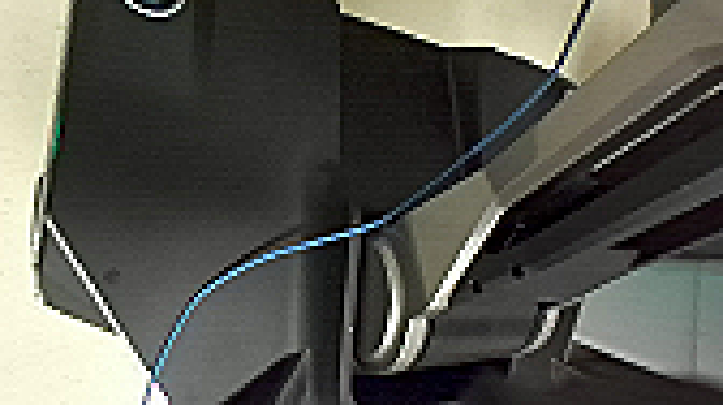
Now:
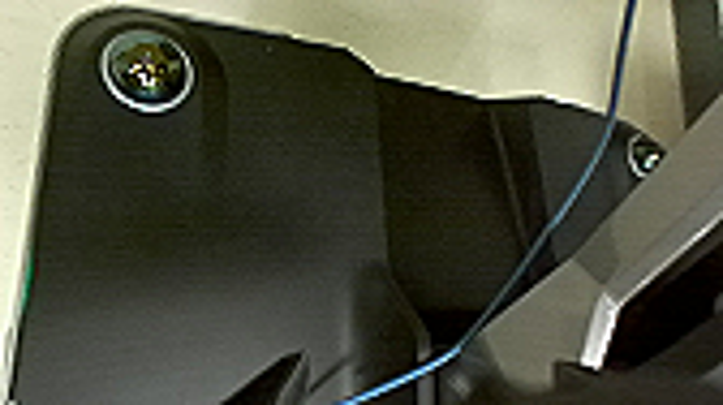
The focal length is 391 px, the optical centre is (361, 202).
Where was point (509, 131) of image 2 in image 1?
[461, 75]
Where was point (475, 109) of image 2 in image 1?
[434, 56]
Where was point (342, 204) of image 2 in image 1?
[304, 109]
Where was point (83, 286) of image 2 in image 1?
[98, 143]
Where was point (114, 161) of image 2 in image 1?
[122, 51]
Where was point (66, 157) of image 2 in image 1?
[86, 43]
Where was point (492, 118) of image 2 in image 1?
[448, 64]
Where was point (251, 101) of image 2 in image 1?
[235, 17]
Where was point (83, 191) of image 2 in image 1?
[99, 71]
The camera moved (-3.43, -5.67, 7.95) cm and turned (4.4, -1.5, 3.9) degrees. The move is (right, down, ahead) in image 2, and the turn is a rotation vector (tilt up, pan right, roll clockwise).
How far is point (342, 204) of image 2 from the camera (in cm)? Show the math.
Same point in image 1: (304, 109)
Lens distortion: small
With the camera's turn undone = (304, 109) rotated by (-4.4, 1.5, -3.9) degrees = (310, 144)
Disparity in y = 144 - 204 = -60 px
Pixels from centre = 144 - 202 = -58 px
Depth = (focal length * move down - pixels from centre * move ahead) / disparity = (391 * (-5.67) - (-58) * 7.95) / (-60) = (-2216.97 - (-461.1)) / (-60) = -1755.87 / (-60) = 29.3 cm
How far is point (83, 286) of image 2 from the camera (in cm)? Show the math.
Same point in image 1: (98, 143)
Lens distortion: small
With the camera's turn undone = (98, 143) rotated by (-4.4, 1.5, -3.9) degrees = (112, 191)
Disparity in y = 191 - 286 = -95 px
Pixels from centre = 191 - 202 = -11 px
Depth = (focal length * move down - pixels from centre * move ahead) / disparity = (391 * (-5.67) - (-11) * 7.95) / (-95) = (-2216.97 - (-87.45)) / (-95) = -2129.52 / (-95) = 22.4 cm
